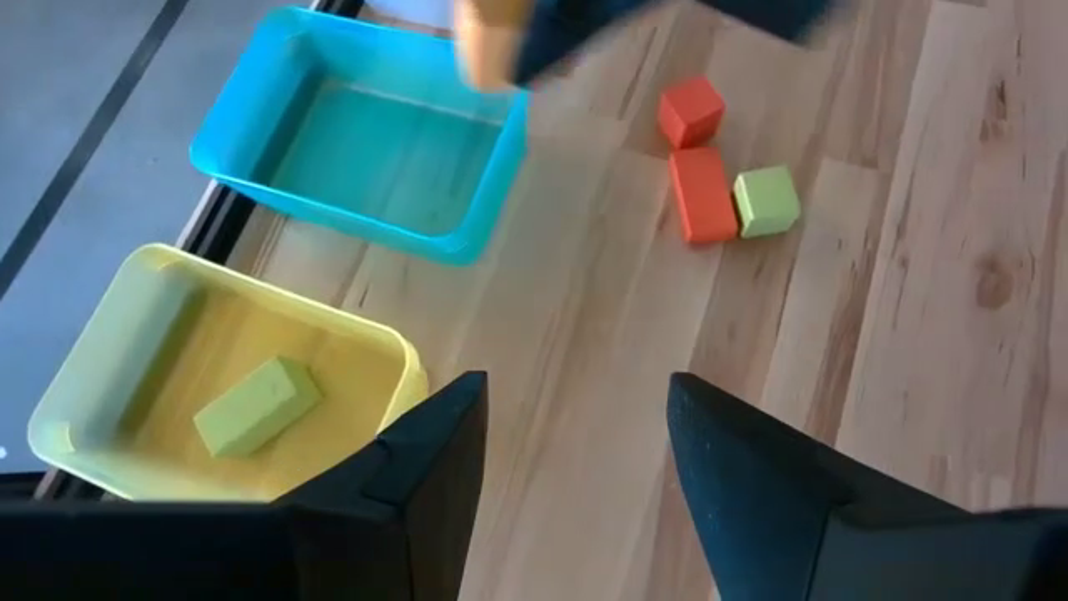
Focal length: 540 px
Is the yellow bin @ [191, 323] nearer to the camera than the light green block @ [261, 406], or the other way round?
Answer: light green block
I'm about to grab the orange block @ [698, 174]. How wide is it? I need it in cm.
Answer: 3.3
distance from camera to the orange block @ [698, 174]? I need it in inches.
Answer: 13.3
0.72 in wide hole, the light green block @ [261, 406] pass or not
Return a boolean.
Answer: false
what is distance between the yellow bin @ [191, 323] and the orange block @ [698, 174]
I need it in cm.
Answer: 34.4
